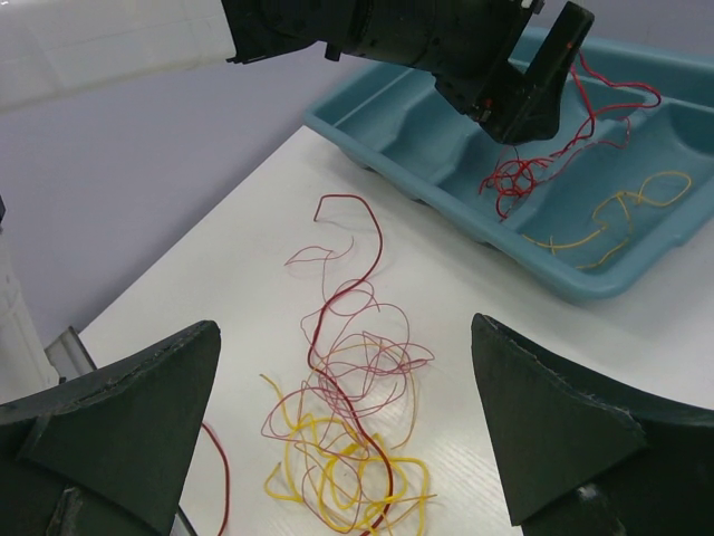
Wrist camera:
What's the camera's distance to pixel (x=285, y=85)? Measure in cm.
80.1
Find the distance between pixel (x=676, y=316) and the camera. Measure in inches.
15.1
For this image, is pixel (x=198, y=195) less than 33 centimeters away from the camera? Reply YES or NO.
NO
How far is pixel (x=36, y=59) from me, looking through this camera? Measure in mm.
225
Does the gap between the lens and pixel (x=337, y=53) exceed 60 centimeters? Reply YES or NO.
NO
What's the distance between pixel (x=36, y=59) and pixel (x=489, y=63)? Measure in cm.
28.5
